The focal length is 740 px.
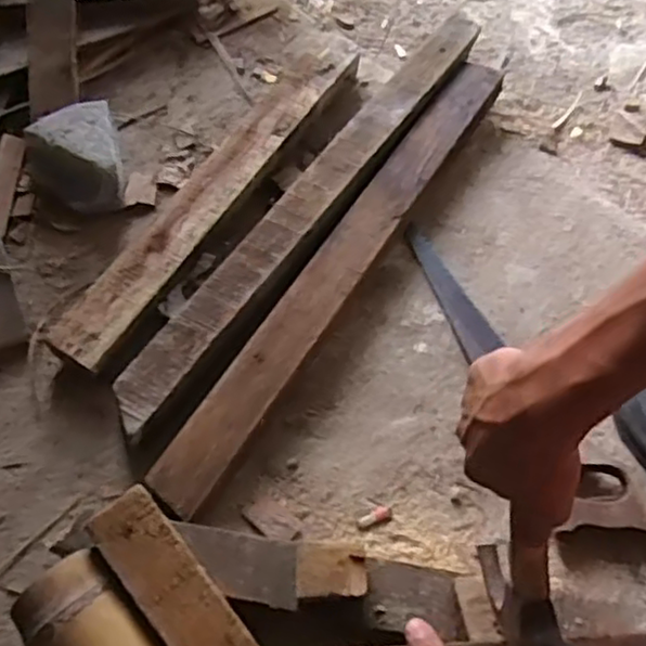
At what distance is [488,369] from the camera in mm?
465

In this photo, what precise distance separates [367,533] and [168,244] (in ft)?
1.253

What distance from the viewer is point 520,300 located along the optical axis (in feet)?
2.790

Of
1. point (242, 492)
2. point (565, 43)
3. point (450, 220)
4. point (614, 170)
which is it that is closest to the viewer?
point (242, 492)

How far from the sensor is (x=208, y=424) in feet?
2.329

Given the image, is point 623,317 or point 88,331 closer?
point 623,317

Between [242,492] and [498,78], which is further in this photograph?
[498,78]

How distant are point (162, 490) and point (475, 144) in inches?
24.37

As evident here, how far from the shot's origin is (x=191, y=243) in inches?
32.53

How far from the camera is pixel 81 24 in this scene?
1.013m

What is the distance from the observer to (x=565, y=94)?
110.1 cm

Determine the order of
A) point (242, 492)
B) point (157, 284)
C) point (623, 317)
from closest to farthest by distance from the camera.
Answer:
1. point (623, 317)
2. point (242, 492)
3. point (157, 284)

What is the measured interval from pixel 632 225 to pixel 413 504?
462mm

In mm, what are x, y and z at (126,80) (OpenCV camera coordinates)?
(-285, -350, 1050)

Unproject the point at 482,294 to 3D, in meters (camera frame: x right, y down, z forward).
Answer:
(0.180, -0.032, 0.853)

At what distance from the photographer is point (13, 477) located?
716mm

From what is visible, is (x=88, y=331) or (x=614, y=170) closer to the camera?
(x=88, y=331)

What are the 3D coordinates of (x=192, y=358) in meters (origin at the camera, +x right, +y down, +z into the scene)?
(-0.133, 0.036, 0.737)

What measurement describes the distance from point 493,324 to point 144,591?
46.9 centimetres

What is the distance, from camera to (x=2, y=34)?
39.16 inches

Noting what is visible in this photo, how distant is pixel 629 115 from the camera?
3.510 ft

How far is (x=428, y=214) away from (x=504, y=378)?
0.514m

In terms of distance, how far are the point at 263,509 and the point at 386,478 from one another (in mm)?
125
